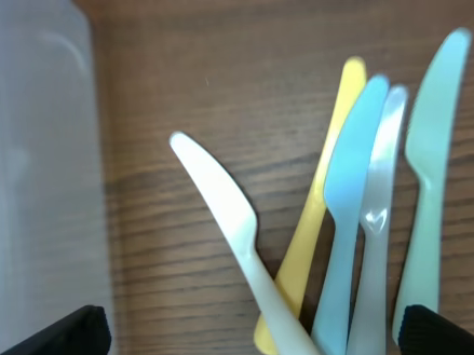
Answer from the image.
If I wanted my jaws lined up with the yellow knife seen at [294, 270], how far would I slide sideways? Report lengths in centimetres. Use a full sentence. I need to move sideways to line up with the yellow knife seen at [294, 270], and the move is 2.5 centimetres right.
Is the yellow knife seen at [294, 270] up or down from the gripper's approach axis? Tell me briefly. It's down.
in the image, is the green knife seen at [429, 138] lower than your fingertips No.
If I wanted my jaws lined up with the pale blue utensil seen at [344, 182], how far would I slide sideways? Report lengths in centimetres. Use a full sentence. I need to move sideways to line up with the pale blue utensil seen at [344, 182], and the move is 5.2 centimetres right.
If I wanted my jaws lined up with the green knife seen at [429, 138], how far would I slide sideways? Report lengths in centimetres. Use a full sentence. I need to move sideways to line up with the green knife seen at [429, 138], and the move is 9.7 centimetres right.
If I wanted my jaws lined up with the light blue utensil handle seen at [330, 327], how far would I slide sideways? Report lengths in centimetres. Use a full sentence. I need to move sideways to line up with the light blue utensil handle seen at [330, 327], and the move is 4.6 centimetres right.
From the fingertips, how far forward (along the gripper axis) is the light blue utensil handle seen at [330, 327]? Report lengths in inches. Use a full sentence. Moving straight along its axis, the tool tip reaches the level of the light blue utensil handle seen at [330, 327] after 3.1 inches.
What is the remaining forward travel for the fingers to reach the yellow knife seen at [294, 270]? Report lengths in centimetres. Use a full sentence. Counting only the direction the gripper points, the yellow knife seen at [294, 270] is ahead of the jaw tips by 9.4 centimetres.
